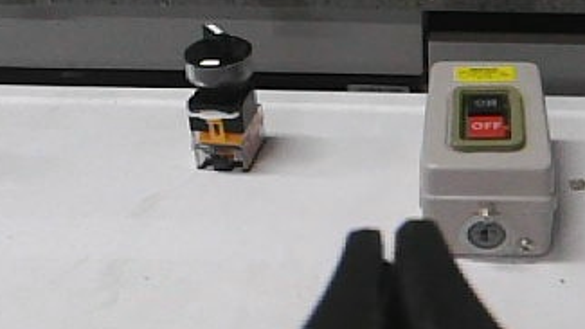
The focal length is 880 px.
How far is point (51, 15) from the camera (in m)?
0.544
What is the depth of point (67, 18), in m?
0.545
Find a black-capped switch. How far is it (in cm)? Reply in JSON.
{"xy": [224, 97], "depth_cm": 44.7}
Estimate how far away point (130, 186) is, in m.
0.458
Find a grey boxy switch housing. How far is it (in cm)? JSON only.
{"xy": [490, 157], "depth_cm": 38.0}
